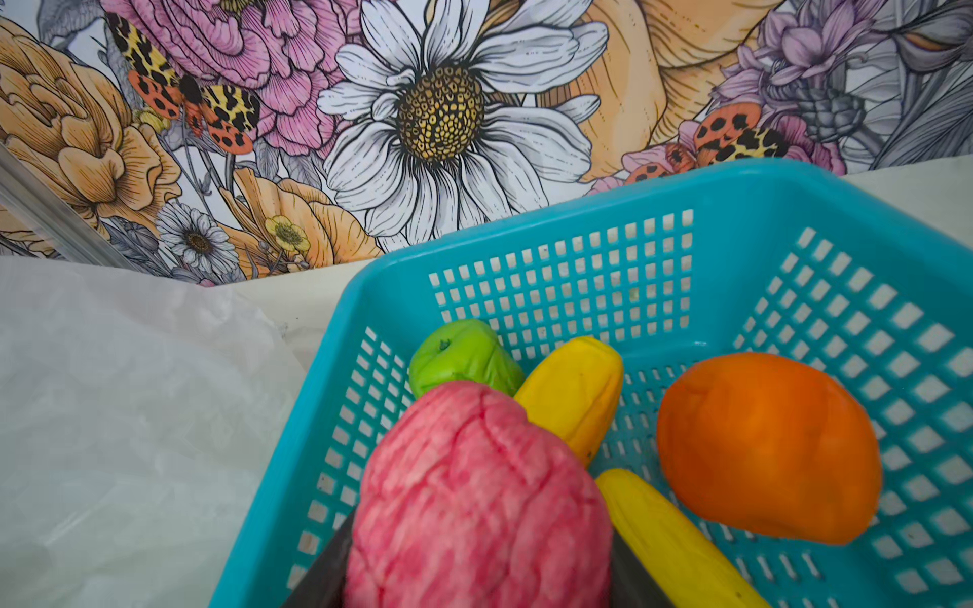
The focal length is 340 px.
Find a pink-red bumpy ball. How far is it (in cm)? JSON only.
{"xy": [474, 489], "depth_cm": 6.5}
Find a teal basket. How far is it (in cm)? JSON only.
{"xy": [558, 274], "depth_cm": 22.3}
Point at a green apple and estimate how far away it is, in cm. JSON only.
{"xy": [457, 357], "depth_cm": 19.2}
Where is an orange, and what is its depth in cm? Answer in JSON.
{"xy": [763, 447], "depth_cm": 12.7}
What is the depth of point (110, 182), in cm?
49.2
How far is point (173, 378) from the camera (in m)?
0.164
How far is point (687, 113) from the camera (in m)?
0.329
